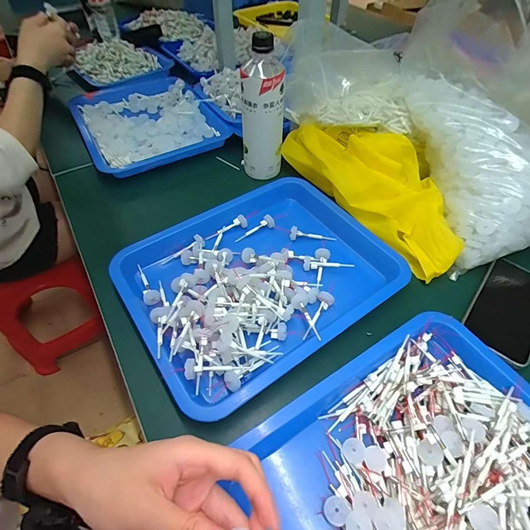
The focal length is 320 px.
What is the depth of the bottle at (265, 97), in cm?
51.9
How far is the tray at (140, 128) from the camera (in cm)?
67.6
